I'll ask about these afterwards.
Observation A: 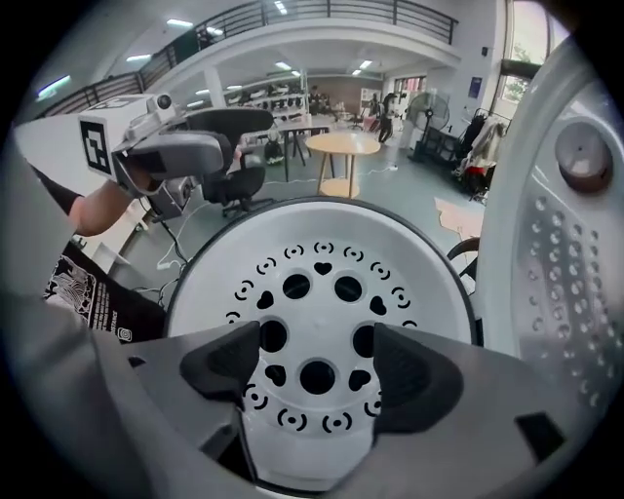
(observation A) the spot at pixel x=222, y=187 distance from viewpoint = 1.12 m
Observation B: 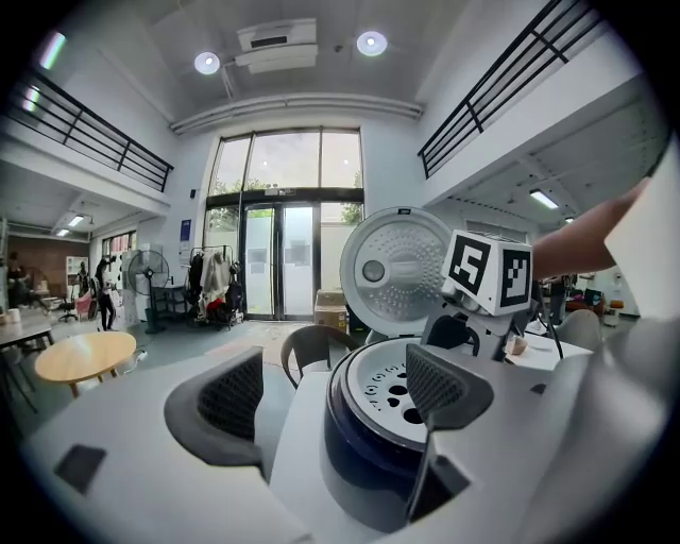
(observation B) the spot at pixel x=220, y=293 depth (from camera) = 2.70 m
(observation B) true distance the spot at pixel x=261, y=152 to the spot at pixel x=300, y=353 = 4.36 m
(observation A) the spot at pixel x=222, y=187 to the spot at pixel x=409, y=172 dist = 2.93 m
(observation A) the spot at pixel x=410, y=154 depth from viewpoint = 2.89 m
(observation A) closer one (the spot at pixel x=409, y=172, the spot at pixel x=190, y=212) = the spot at pixel x=190, y=212
